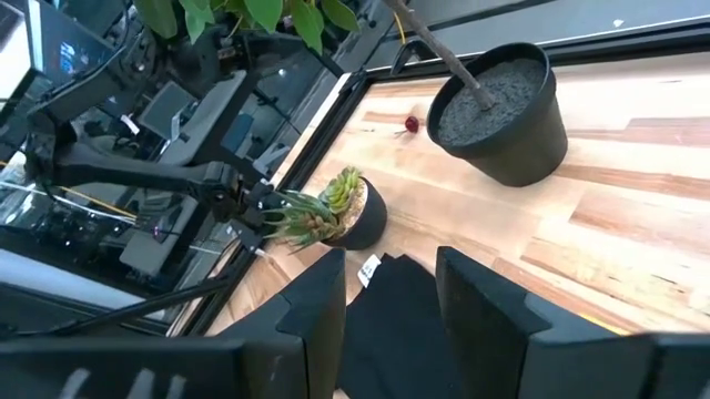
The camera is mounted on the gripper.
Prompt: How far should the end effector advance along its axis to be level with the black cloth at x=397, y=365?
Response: Still 17 cm.

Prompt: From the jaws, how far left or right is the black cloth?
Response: 2 cm right, roughly.

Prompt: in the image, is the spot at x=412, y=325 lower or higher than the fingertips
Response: The spot at x=412, y=325 is lower in the image.

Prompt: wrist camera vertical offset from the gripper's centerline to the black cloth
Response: Go 21 cm down.

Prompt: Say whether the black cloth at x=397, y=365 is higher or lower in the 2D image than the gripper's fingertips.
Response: The black cloth at x=397, y=365 is lower in the 2D image.

